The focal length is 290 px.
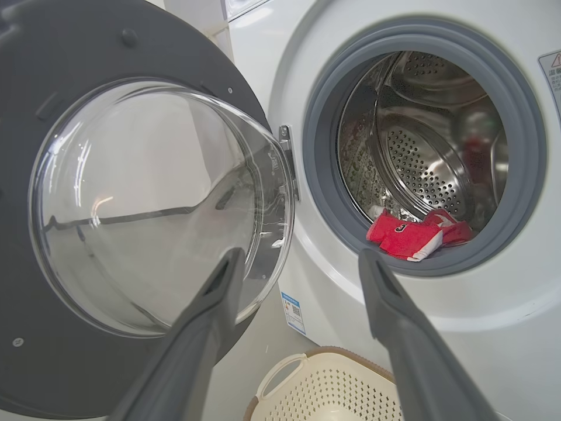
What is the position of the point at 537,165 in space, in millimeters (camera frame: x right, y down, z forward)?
(249, -45, 266)

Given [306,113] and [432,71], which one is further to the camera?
[432,71]

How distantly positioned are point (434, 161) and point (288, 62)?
0.45m

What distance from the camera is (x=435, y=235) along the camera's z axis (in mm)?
423

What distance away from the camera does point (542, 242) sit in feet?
0.92

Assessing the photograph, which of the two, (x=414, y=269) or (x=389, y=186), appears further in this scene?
(x=389, y=186)

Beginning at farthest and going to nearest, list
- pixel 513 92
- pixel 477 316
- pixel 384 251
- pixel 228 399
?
pixel 228 399 > pixel 384 251 > pixel 477 316 > pixel 513 92

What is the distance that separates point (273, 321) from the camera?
80.8 centimetres

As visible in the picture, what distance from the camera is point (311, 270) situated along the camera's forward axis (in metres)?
0.57

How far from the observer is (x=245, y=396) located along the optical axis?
597 mm

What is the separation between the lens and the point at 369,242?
47.7 centimetres

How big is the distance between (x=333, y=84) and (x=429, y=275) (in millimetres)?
302

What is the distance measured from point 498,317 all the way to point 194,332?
40.4 centimetres

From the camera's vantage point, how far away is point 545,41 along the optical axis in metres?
0.24

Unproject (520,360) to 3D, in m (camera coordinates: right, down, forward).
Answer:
(0.292, 0.182, 0.315)

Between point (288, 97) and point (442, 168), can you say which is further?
point (442, 168)

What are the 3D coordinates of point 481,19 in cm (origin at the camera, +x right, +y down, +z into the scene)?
(18.8, -17.9, 26.6)

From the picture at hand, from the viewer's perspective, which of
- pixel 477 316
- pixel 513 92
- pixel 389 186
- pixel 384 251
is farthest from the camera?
pixel 389 186

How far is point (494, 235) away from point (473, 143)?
0.39 m

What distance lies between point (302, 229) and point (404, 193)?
375 millimetres

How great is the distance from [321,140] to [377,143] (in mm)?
367

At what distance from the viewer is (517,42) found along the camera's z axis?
9.90 inches

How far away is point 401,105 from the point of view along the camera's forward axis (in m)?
0.71
